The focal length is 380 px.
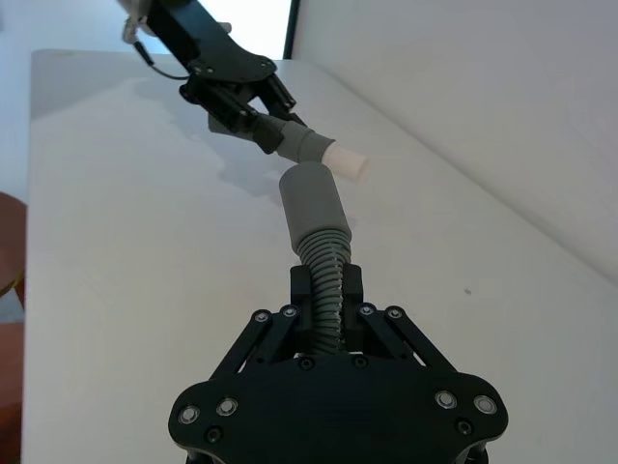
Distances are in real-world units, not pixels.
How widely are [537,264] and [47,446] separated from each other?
43.6cm

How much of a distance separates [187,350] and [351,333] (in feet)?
0.498

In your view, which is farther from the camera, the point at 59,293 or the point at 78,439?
the point at 59,293

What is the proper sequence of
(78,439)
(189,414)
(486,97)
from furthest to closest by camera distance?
1. (486,97)
2. (78,439)
3. (189,414)

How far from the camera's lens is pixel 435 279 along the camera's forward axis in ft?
1.196

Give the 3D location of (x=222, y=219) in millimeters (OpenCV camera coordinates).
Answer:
(-85, -12, 366)

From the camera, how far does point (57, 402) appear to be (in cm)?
21.9

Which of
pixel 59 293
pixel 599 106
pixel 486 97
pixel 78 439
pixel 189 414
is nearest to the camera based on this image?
pixel 189 414

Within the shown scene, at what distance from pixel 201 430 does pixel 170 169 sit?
1.185 feet

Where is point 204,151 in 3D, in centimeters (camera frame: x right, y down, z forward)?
(-12.8, -9.7, 45.6)

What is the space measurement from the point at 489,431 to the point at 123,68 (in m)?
0.701

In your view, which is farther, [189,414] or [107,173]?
[107,173]

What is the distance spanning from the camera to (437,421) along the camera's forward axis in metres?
0.101

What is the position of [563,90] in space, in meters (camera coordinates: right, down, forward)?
(0.282, -0.158, 0.420)

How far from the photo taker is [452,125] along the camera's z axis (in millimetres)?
571

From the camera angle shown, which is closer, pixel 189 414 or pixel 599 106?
pixel 189 414

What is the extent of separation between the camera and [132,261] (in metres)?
0.311

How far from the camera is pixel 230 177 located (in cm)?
42.2

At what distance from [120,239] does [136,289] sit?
62 mm

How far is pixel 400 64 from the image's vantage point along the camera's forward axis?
0.647 m

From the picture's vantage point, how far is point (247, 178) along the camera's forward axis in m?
0.425

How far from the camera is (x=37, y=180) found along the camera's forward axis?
1.225 feet

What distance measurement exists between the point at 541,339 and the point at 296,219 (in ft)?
0.890
